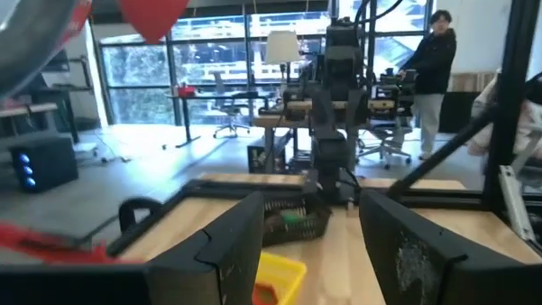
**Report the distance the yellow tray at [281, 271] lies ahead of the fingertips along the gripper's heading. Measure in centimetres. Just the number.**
22.1

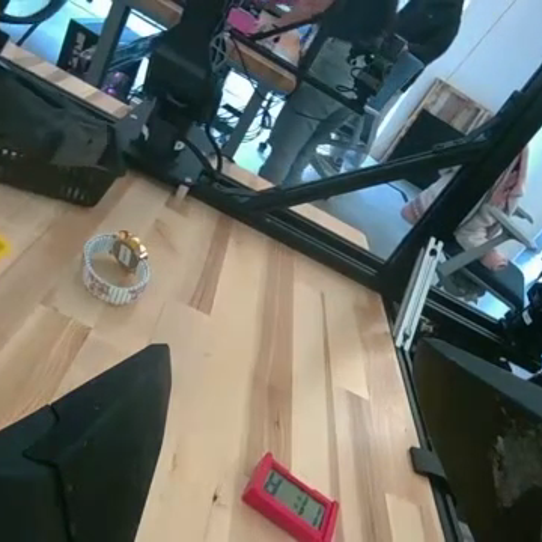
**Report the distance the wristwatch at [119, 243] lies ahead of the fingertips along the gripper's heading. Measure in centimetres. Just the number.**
32.0

